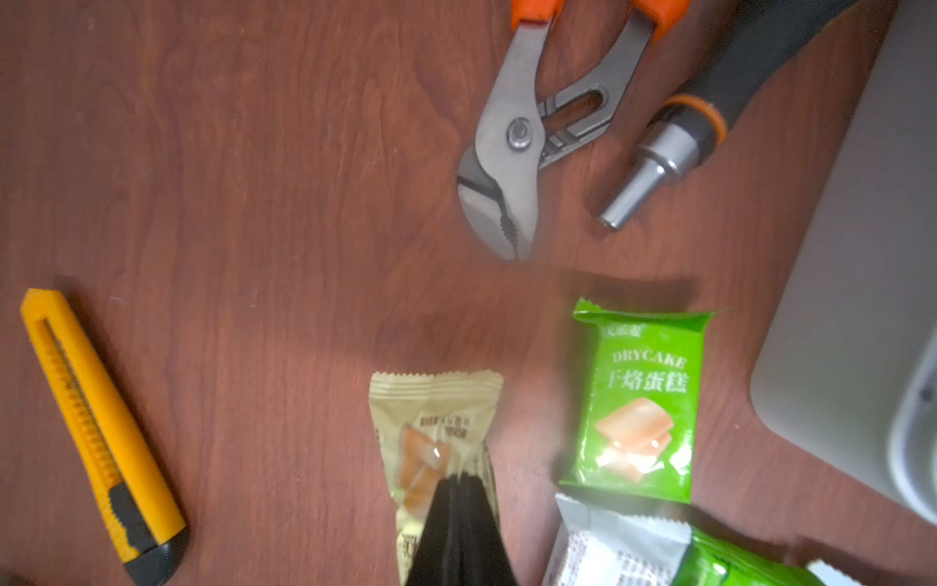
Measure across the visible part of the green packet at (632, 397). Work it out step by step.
Physical size ≈ 6.9 cm
Opposite edges: (620, 491), (643, 313)
Size in the image = √((643 − 620)² + (491 − 313)²) = 179 px
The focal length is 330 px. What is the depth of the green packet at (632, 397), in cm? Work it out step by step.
Distance from the camera = focal length × physical size ÷ size in the image = 330 × 6.9 ÷ 179 = 12.7 cm
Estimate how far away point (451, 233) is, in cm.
14.8
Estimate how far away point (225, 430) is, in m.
0.170
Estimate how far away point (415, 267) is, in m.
0.152
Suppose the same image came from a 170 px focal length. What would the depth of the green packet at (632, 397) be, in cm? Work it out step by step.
Distance from the camera = focal length × physical size ÷ size in the image = 170 × 6.9 ÷ 179 = 6.6 cm
